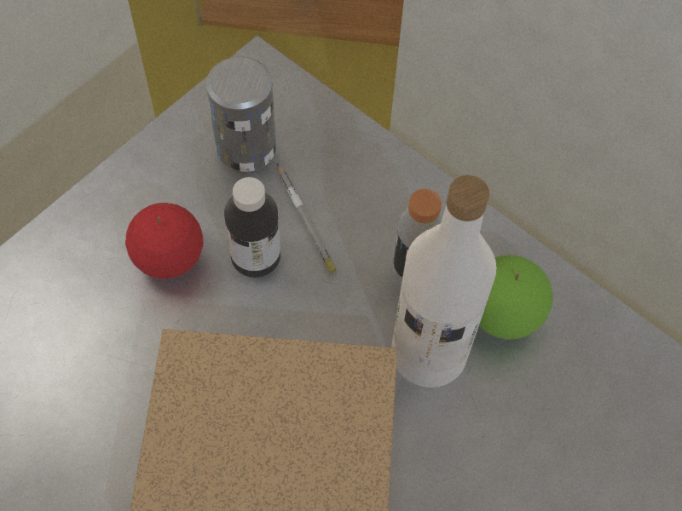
Please tell me the depth of the spot at x=239, y=375 as seen from the camera.
[A] 300.8 cm [B] 166.9 cm [C] 92.6 cm
C

So how far away from us is the can at x=242, y=113 in this picture?
[A] 438.0 cm [B] 48.7 cm [C] 210.6 cm [D] 101.3 cm
D

Note to self: check how much farther the pen at x=307, y=221 is from the camera than the bottle at x=445, y=289.
[A] 25.0 cm [B] 14.1 cm
A

Order the spot at x=305, y=216 and the spot at x=679, y=272 by distance to the camera: which is closest?
[A] the spot at x=305, y=216 [B] the spot at x=679, y=272
A

What distance is there between the pen at x=307, y=221 and the can at x=242, y=113?
[A] 7.3 cm [B] 13.6 cm
B

Q: distance between the bottle at x=445, y=289 and the spot at x=118, y=301?
[A] 25.8 cm [B] 37.5 cm
B

